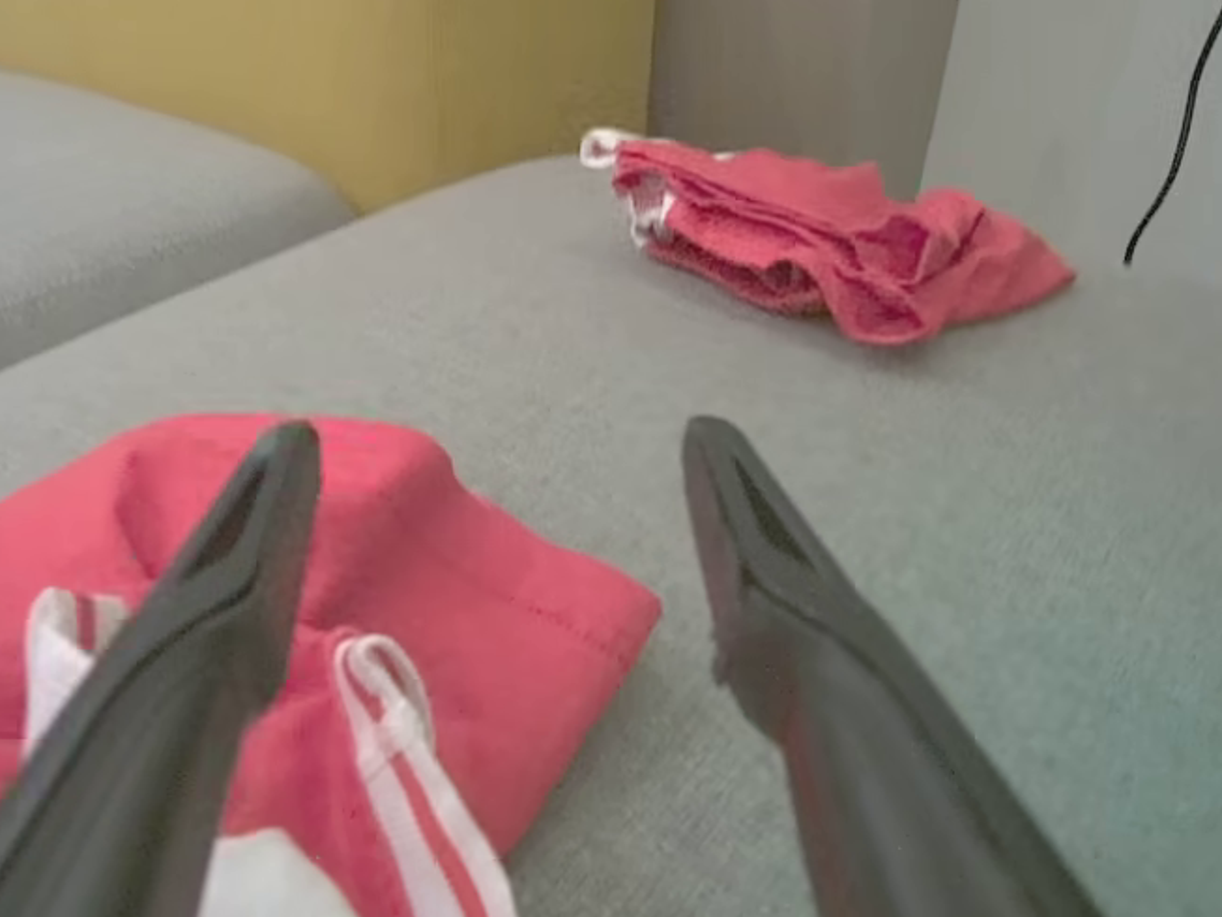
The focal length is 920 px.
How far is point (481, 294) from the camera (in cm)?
38.4
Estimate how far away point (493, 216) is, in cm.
47.7
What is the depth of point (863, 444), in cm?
29.1
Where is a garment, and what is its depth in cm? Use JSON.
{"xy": [790, 229], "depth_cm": 33.9}
